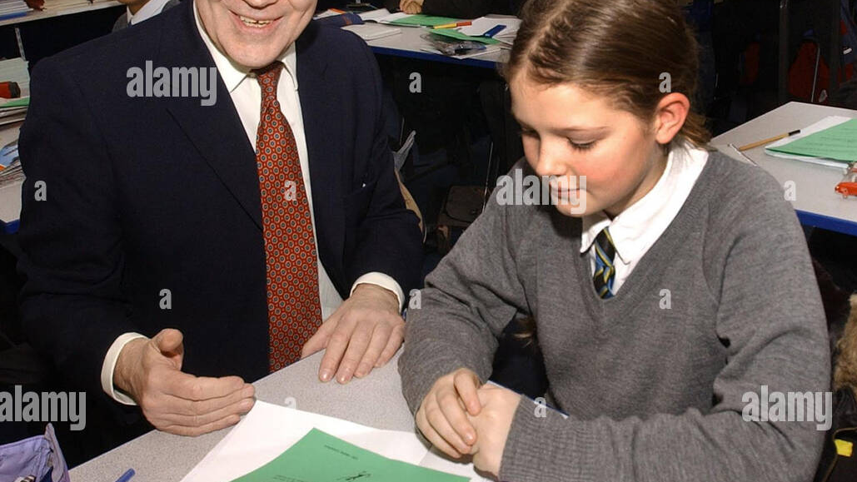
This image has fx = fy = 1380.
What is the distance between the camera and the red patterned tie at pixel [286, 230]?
1.60 m

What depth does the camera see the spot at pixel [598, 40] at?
1.29 m

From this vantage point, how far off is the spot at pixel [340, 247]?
1.65 m

